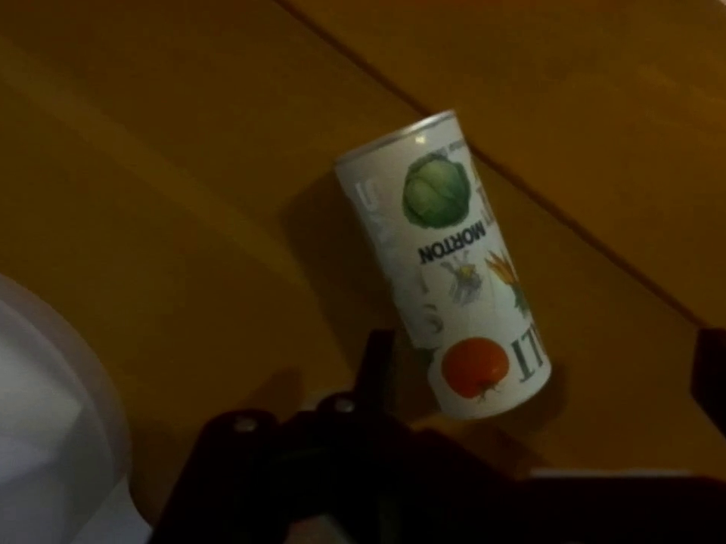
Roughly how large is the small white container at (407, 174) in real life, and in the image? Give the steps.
Physical size ≈ 8.7 cm
Edges: (391, 134), (502, 411)
Size in pixels = √((502 − 391)² + (411 − 134)²) = 298 px
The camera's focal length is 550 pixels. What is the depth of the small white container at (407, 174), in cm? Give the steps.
Distance = focal length × physical size ÷ size in pixels = 550 × 8.7 ÷ 298 = 16.1 cm
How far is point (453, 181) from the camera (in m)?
0.153
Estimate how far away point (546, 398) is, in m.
0.216
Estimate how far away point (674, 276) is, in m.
0.196
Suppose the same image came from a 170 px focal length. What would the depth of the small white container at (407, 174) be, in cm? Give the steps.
Distance = focal length × physical size ÷ size in pixels = 170 × 8.7 ÷ 298 = 5.0 cm
